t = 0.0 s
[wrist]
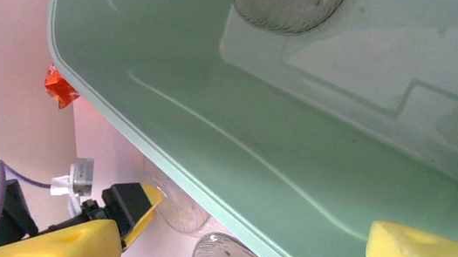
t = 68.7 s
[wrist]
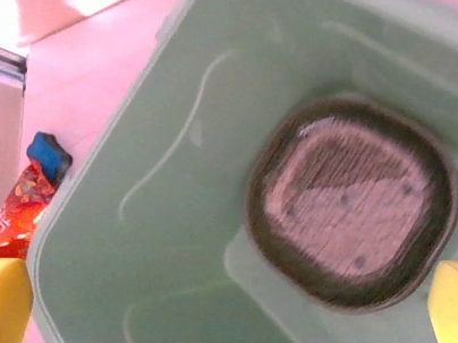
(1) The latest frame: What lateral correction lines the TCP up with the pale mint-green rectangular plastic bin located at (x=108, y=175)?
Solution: left by 8 cm
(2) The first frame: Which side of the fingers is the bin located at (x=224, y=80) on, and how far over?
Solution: left by 2 cm
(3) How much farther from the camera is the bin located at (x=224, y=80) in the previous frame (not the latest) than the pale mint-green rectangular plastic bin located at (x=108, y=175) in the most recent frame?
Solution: 6 cm
